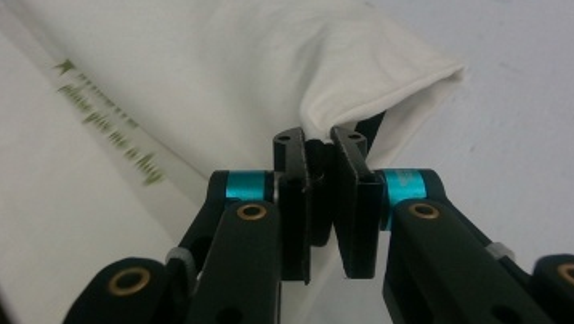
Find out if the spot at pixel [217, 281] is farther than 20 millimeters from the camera yes
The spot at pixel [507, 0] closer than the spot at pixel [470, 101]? no
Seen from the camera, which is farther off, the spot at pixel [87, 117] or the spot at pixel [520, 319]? spot at pixel [87, 117]
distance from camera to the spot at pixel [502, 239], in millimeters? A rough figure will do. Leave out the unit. 134
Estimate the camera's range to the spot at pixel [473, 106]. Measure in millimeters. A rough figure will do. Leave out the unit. 177
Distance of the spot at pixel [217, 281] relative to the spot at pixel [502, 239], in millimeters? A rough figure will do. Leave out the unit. 123
